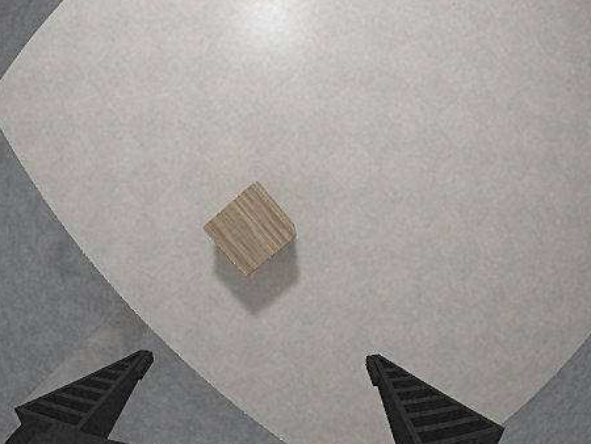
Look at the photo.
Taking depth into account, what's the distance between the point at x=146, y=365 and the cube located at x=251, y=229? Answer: ~5.3 inches.
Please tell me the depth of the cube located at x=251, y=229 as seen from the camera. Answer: ~9.6 inches.
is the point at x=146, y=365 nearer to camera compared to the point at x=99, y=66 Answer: Yes.
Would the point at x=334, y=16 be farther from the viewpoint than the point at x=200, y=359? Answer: No.
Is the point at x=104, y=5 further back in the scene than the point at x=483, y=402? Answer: No.
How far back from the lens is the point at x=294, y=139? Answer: ~11.2 inches.
